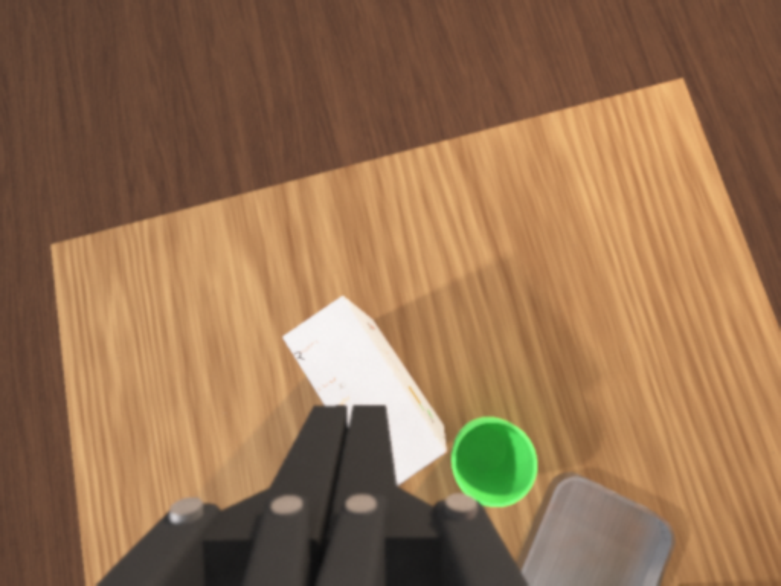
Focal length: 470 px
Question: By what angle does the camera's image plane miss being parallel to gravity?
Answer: 79°

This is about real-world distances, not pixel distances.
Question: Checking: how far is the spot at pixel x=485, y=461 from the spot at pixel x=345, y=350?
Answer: 170 mm

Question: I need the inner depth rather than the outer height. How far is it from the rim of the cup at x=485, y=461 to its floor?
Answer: 59 mm

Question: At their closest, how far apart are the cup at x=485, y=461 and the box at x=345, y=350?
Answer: 8 mm

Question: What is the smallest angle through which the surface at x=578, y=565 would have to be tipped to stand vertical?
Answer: 90°

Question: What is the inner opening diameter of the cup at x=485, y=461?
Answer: 50 mm

